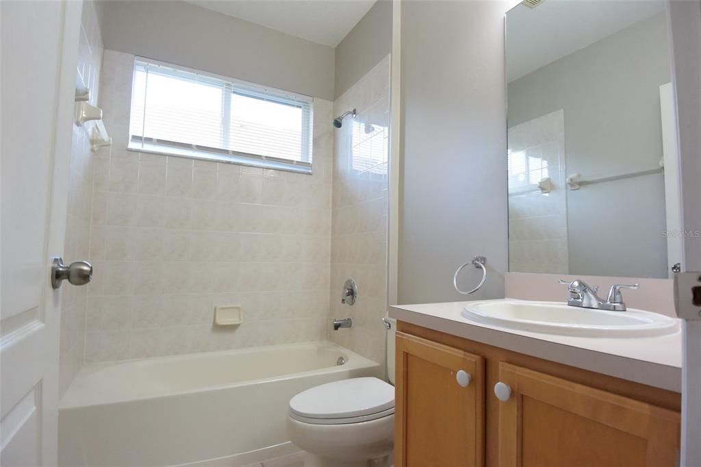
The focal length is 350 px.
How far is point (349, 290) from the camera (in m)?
2.358
